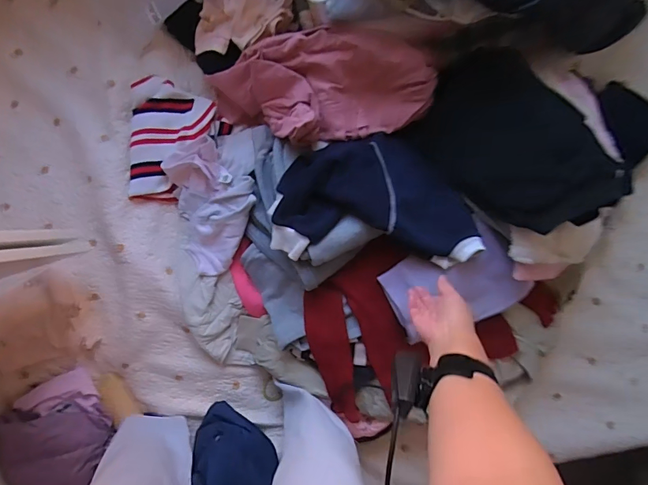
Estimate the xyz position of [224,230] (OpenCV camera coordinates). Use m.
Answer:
(-0.213, -0.025, 0.866)

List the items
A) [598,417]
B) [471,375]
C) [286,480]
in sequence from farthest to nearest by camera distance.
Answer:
[598,417] > [286,480] > [471,375]

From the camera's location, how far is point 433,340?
0.524 metres

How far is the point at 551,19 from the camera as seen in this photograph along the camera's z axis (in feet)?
2.425

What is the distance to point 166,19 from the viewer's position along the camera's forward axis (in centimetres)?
86.6

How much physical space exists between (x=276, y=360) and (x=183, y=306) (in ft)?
0.780

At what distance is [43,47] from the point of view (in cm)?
88.5

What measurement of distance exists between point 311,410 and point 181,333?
0.377 meters

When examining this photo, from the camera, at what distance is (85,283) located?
2.975 ft

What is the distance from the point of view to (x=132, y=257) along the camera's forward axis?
89.2cm

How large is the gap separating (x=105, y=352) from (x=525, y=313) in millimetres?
913

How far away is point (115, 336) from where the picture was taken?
3.062ft

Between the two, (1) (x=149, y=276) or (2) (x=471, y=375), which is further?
(1) (x=149, y=276)

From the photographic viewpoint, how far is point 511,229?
754mm

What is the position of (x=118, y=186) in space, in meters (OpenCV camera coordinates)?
(-0.461, -0.125, 0.889)

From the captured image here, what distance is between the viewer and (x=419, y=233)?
0.737m

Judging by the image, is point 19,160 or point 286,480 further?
point 19,160

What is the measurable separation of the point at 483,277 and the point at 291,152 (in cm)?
42.5

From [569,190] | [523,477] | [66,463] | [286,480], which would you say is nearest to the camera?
[523,477]

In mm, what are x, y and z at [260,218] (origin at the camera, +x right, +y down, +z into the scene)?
(-134, -50, 856)

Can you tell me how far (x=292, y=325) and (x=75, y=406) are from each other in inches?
21.35

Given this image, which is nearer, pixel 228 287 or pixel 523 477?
pixel 523 477

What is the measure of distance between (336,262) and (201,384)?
0.457 meters
